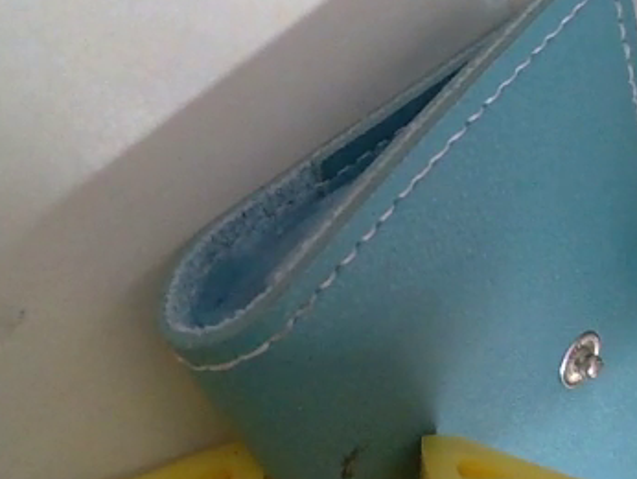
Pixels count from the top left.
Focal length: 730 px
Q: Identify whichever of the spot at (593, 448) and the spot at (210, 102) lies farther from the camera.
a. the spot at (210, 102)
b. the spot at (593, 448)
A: b
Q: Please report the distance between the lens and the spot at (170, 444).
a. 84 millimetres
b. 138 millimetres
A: a
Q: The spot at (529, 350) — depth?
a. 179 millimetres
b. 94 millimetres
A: b
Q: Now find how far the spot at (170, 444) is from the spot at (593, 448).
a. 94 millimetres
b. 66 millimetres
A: b
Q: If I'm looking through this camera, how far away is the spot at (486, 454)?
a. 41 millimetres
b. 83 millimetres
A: b
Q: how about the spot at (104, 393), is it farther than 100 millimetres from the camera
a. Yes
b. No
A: b
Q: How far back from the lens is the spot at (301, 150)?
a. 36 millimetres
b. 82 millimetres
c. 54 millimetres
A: b
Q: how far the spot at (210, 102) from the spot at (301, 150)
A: 13 millimetres
